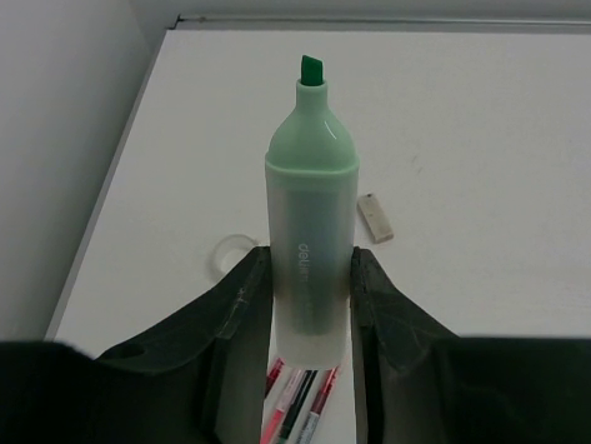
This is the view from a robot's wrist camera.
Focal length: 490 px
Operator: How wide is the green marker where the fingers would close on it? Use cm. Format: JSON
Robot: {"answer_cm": 2.3}
